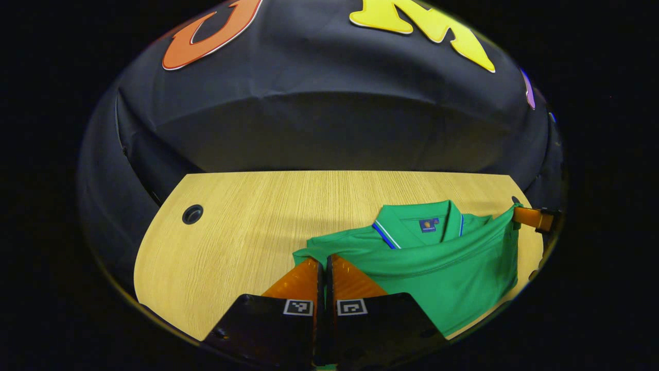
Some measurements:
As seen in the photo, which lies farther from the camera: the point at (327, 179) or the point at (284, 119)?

the point at (327, 179)

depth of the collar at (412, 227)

approx. 9.2 inches

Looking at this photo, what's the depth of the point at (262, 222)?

approx. 9.9 inches

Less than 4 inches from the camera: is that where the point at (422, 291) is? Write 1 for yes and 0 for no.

0

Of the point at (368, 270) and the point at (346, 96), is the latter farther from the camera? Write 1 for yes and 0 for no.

1

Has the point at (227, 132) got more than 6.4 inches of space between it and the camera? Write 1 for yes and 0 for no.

1

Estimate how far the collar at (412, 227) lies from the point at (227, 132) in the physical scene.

approx. 14.6 inches

